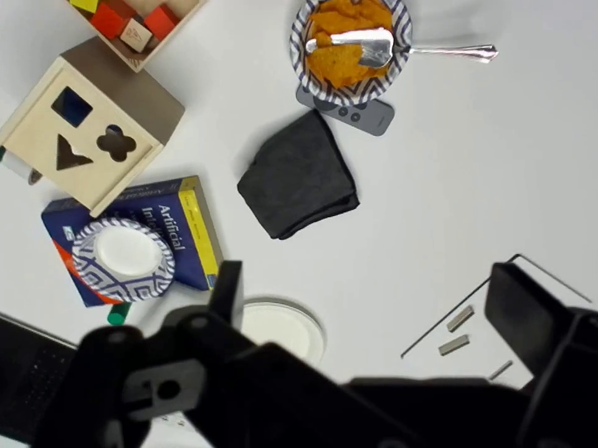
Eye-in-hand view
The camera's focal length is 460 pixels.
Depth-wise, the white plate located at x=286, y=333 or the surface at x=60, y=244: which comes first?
surface at x=60, y=244
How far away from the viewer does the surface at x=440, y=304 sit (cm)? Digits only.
83.9
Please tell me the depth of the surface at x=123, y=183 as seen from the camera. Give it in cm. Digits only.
54.3
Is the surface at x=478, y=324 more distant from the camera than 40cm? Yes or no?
yes
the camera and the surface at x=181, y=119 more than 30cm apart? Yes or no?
yes
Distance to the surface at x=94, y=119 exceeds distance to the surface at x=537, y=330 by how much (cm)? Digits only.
37.7
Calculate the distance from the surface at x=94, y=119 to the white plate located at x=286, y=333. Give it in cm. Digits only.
52.1
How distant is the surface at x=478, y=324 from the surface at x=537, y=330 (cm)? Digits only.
79.6
